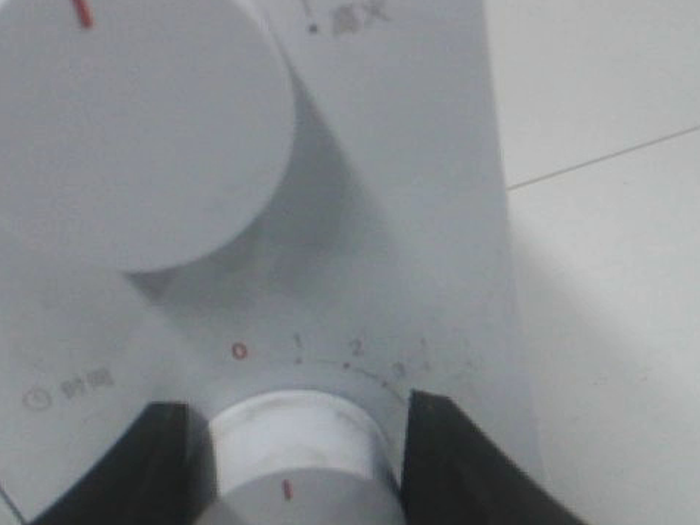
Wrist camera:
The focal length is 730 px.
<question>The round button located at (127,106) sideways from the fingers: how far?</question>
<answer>0.018 m left</answer>
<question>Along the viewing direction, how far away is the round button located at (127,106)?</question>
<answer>0.079 m</answer>
